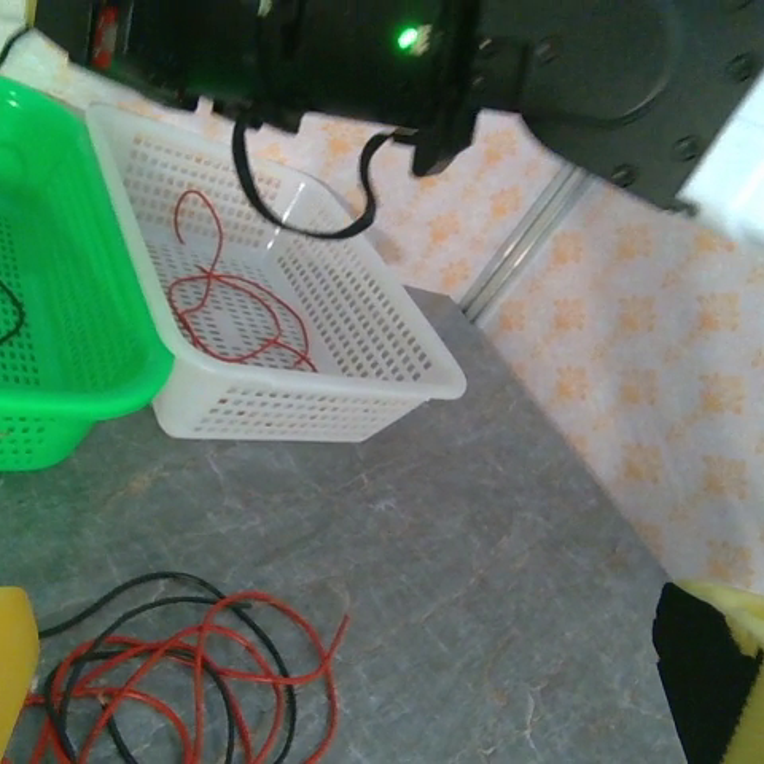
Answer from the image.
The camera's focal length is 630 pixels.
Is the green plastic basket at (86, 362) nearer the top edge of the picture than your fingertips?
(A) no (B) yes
(B)
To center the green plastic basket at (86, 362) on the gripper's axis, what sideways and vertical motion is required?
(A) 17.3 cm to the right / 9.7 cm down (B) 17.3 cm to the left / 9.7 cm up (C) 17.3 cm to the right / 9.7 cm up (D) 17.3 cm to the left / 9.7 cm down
(D)
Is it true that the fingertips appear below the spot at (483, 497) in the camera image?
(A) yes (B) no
(A)
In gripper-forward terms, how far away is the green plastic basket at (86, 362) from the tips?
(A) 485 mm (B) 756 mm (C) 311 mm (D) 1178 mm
(C)
